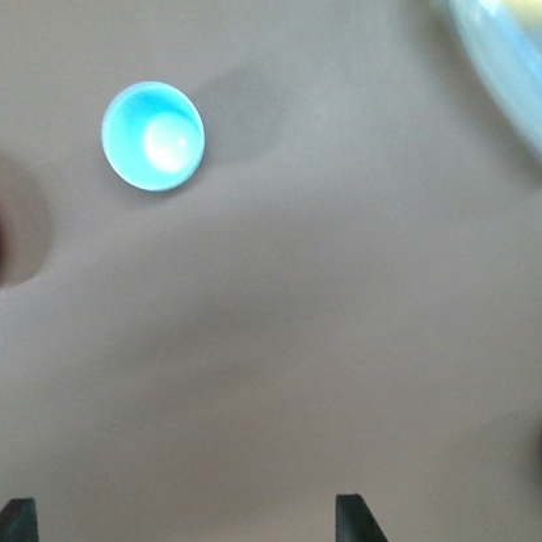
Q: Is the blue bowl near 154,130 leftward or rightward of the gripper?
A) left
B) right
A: A
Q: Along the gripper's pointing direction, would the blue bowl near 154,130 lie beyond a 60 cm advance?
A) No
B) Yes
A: A
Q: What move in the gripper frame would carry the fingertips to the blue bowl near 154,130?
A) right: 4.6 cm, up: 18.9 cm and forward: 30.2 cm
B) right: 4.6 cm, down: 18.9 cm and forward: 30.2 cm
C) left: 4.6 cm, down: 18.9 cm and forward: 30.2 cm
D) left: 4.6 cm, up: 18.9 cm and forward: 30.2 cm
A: D
